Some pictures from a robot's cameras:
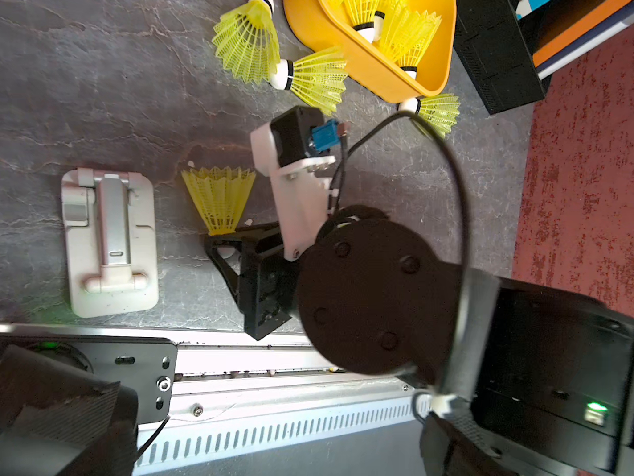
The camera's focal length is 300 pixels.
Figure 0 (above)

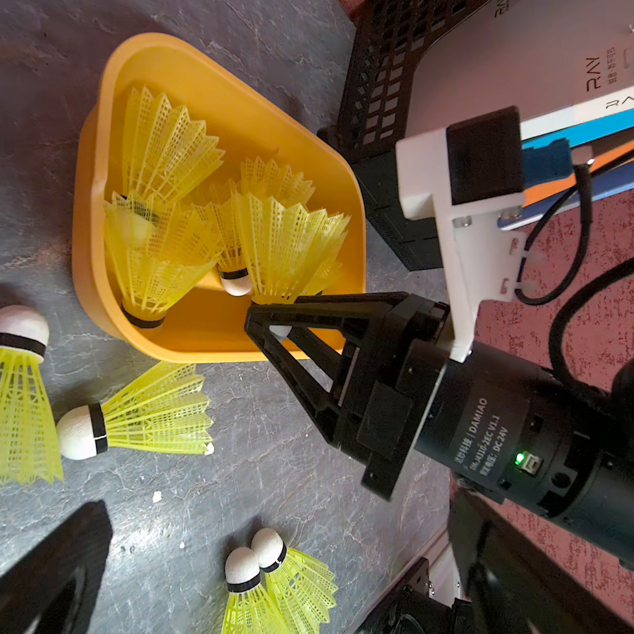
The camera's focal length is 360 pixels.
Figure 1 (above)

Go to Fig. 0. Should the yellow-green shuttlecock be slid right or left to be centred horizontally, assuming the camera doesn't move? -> right
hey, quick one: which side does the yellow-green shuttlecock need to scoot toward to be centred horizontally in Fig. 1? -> right
